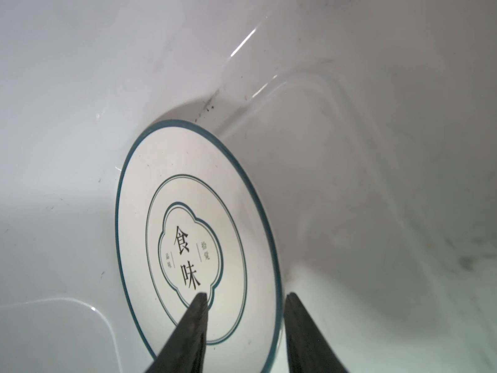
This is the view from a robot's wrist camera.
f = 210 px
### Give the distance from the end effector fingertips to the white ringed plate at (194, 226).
68mm

